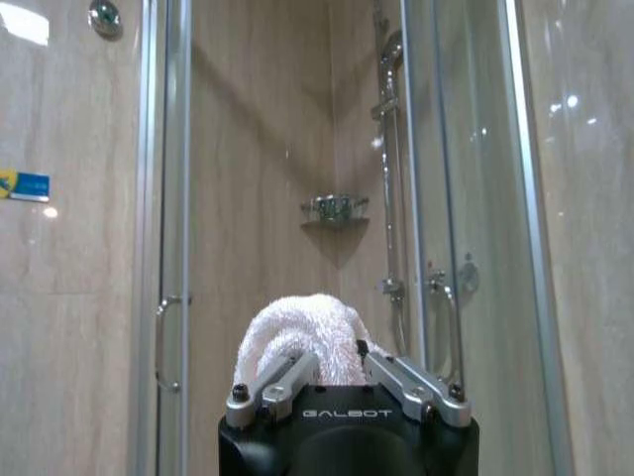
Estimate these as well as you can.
Give me the range from the camera to point <274, 66>. (in meters) Round it.
=> About 1.4 m from the camera.
Is point <260, 86> more than 1 m from where the picture was taken?
=> yes
Length of the straight line joining point <387, 35> and point <260, 86>, in meters? Round it.
=> Straight line: 0.6 m.
Roughly how far is point <274, 66> from point <168, 330> in the actual scene, in meters? Round it.
=> My estimate is 1.0 m.
How far back from the lens is point <570, 163>, in meters? Round it.
=> I'd estimate 0.8 m.
Work out whether point <387, 35> or point <168, 330> is the more distant one.
=> The farther one is point <387, 35>.
